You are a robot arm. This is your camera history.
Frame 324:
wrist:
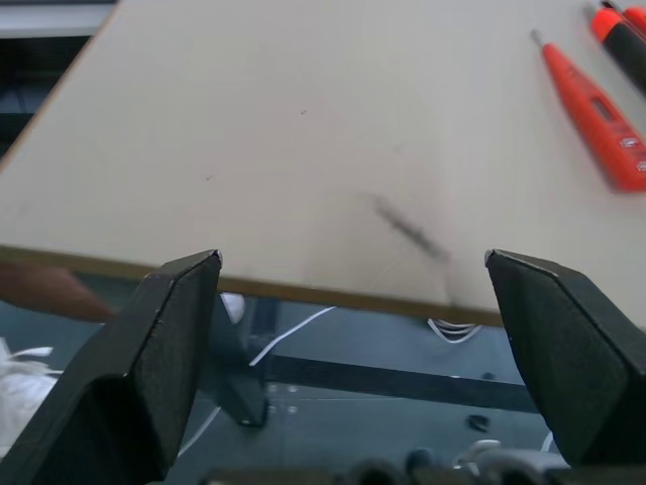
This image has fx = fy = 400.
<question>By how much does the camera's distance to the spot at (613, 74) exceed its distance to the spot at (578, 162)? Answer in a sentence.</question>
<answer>The difference in camera distance, the spot at (613, 74) minus the spot at (578, 162), is 3.2 centimetres.</answer>
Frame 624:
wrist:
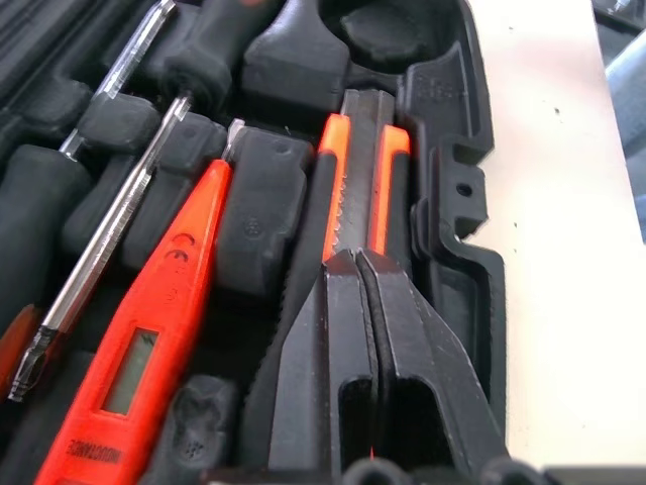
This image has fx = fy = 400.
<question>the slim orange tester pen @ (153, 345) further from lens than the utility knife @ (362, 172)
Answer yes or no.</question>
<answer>No</answer>
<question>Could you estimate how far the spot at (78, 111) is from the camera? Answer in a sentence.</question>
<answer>The spot at (78, 111) is at a depth of 10.4 centimetres.</answer>
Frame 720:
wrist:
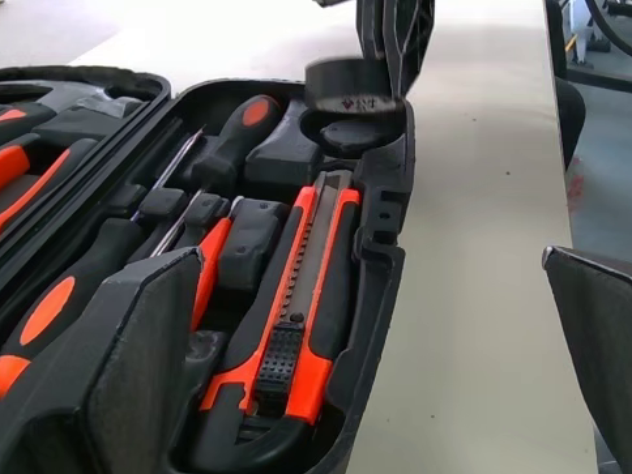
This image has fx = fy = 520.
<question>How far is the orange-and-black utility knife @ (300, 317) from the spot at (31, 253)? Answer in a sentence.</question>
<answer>A string stretched from the orange-and-black utility knife @ (300, 317) to the spot at (31, 253) would measure 10.8 centimetres.</answer>
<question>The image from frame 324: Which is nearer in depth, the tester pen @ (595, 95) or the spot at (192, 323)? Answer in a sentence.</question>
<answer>Of the tester pen @ (595, 95) and the spot at (192, 323), the shallower in depth is the spot at (192, 323).</answer>
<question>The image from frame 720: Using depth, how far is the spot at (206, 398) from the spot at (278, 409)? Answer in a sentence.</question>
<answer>As the crow flies, the spot at (206, 398) to the spot at (278, 409) is 2.3 centimetres.</answer>
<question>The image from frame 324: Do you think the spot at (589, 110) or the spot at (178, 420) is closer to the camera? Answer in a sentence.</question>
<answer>Of the spot at (589, 110) and the spot at (178, 420), nearest the camera position is the spot at (178, 420).</answer>
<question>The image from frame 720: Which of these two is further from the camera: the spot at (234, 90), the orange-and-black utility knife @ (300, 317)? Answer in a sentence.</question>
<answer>Seen from the camera, of the spot at (234, 90) and the orange-and-black utility knife @ (300, 317) the further one is the spot at (234, 90).</answer>
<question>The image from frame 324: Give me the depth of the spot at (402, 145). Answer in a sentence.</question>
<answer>From where the picture was taken, the spot at (402, 145) is about 17.7 centimetres away.</answer>
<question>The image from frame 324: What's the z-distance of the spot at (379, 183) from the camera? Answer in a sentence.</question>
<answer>The spot at (379, 183) lies at roughly 16.6 centimetres from the camera.</answer>
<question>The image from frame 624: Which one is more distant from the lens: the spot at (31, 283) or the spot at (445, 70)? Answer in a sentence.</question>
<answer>Between the spot at (445, 70) and the spot at (31, 283), the one that lies farther from the camera is the spot at (445, 70).</answer>
